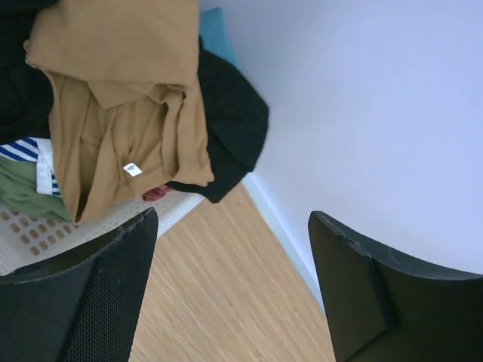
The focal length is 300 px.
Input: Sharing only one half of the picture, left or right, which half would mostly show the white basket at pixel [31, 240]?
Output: left
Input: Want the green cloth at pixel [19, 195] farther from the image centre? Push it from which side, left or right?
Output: right
